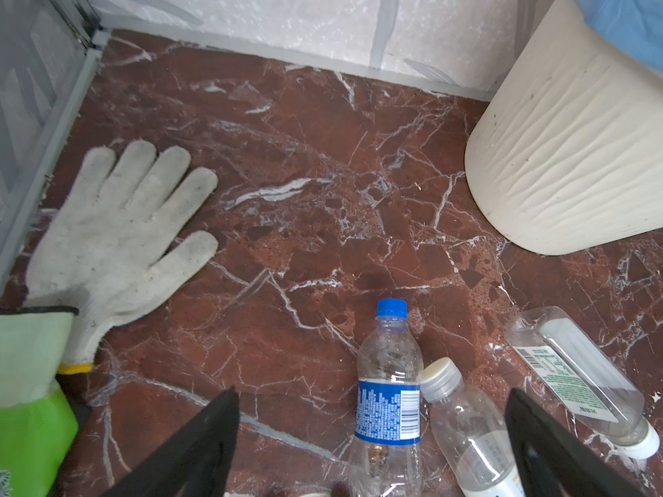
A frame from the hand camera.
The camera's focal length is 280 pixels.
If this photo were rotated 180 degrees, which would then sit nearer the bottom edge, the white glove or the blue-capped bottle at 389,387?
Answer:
The white glove
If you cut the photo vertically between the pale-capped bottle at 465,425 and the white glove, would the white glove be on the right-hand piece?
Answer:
No
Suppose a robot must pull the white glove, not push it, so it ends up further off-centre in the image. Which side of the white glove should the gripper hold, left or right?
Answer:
Left
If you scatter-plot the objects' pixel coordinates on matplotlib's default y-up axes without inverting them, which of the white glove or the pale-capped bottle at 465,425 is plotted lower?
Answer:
The white glove
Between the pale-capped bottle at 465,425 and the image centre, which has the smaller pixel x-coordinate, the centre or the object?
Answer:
The centre
